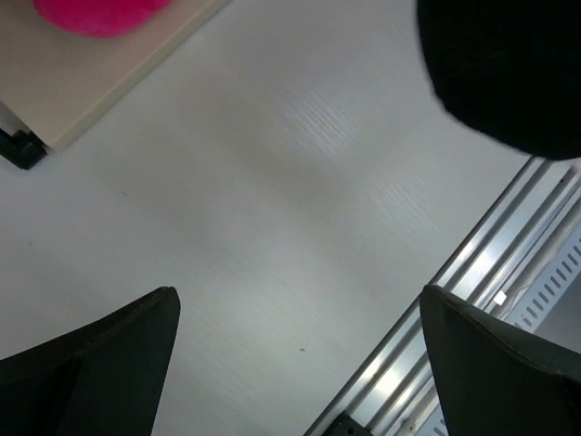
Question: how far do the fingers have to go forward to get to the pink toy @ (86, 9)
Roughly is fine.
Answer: 8 inches

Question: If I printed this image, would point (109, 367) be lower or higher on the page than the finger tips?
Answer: lower

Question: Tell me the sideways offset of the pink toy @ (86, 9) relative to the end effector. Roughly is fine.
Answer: left 5 inches

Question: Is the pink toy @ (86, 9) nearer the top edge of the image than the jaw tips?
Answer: yes

